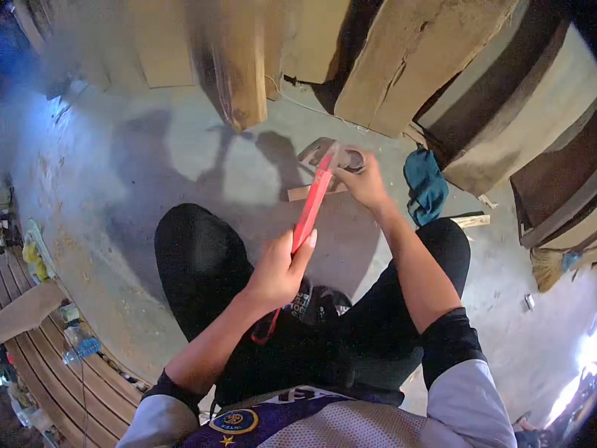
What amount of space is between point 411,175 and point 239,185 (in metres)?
0.549

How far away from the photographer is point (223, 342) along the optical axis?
277 millimetres

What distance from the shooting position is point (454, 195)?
2.081 feet

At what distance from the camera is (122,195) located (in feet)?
2.485

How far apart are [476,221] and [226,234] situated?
78.0 centimetres

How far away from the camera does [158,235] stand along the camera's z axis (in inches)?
13.96

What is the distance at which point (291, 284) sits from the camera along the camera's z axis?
0.282m

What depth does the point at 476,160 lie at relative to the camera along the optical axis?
48.6 centimetres

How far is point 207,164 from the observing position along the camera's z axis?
2.316 ft

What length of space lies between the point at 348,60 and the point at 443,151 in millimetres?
385

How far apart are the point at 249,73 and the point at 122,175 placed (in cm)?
70.5

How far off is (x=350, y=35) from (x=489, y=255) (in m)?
0.855

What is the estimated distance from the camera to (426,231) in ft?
1.302

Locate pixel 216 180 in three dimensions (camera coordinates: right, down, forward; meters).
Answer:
(-0.266, -0.145, 0.713)

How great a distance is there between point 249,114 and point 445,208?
683 millimetres

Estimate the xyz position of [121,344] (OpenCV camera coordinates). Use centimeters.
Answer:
(-87.0, 60.2, 77.2)

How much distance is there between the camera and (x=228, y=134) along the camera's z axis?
0.691 m

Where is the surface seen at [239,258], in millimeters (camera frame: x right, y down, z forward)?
(-107, 62, 407)
